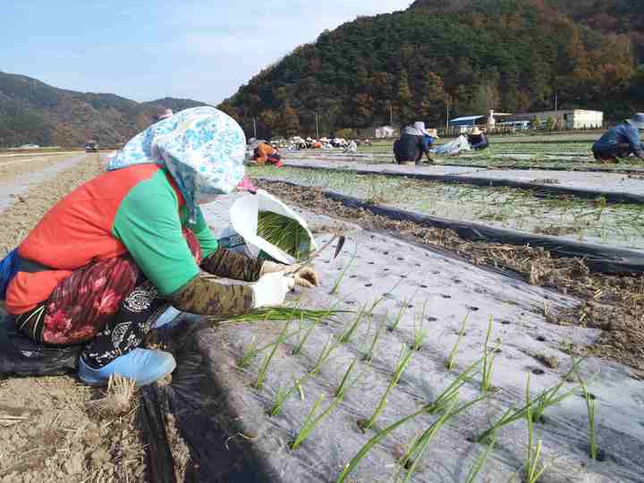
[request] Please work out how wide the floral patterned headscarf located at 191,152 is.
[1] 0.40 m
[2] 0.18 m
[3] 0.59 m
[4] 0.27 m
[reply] 4
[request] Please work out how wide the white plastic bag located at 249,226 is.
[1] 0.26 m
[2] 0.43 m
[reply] 1
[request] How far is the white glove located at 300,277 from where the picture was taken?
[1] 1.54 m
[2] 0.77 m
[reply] 1
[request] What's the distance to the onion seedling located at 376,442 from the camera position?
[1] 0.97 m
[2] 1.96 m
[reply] 1
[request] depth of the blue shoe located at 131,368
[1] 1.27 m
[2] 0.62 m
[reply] 1
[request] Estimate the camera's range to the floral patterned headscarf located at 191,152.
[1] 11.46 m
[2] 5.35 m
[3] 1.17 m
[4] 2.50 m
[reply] 3
